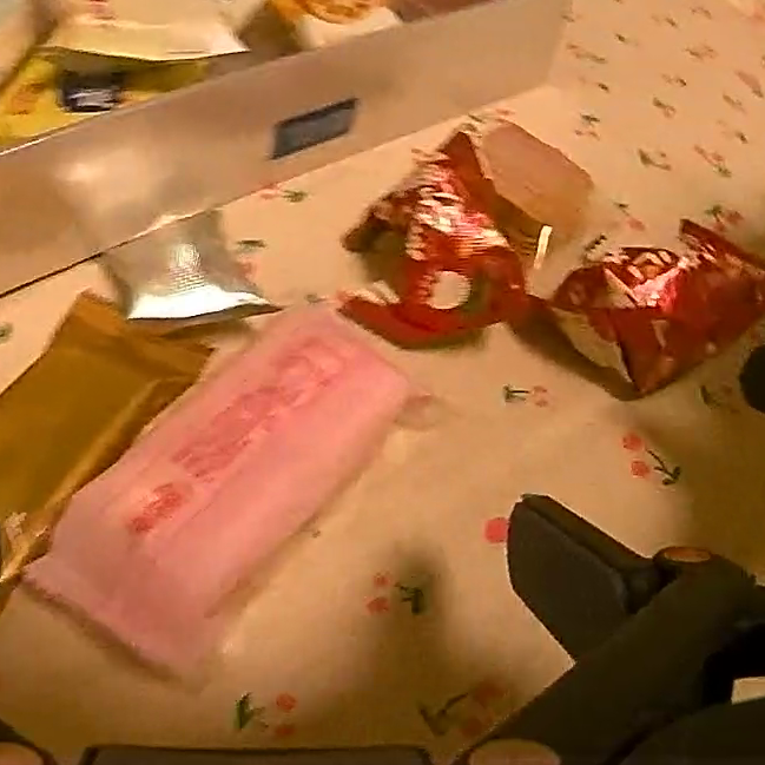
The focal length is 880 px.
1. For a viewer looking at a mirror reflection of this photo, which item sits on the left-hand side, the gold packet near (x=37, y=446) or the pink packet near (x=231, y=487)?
the pink packet
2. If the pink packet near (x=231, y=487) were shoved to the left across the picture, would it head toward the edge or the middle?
the edge
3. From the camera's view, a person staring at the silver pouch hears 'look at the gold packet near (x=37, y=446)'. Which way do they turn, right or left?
left
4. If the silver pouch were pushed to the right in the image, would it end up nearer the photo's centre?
yes
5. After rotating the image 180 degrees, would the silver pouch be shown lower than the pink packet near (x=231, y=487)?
yes
